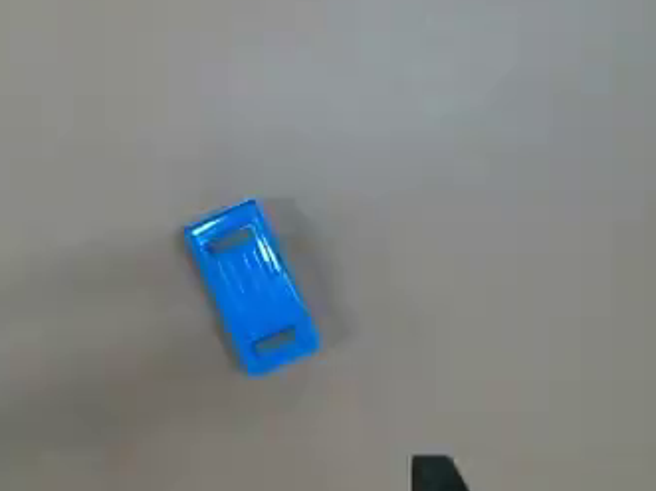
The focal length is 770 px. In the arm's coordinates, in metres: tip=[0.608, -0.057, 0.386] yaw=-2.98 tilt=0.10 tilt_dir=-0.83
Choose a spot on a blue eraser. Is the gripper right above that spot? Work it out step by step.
Blue eraser: pixel (234, 248)
Spot straight below the gripper: (253, 261)
Offset right in the picture: about -0.012 m
Offset up in the picture: about 0.009 m
Picture right, in the arm's axes = (cos(yaw), sin(yaw)) = (cos(-2.98), sin(-2.98)) = (-0.987, -0.161)
Picture up, in the arm's axes = (-sin(yaw), cos(yaw)) = (0.161, -0.987)
Move = offset right * picture right + offset up * picture up = -0.012 * (-0.987, -0.161) + 0.009 * (0.161, -0.987) = (0.013, -0.007) m
Goal = tip + move = (0.608, -0.057) + (0.013, -0.007) = (0.621, -0.064) m
Distance to move = sqrt(0.013^2 + (-0.007)^2) = 0.015 m
Lined up (within 0.02 m)? 0.015 < 0.02, so yes
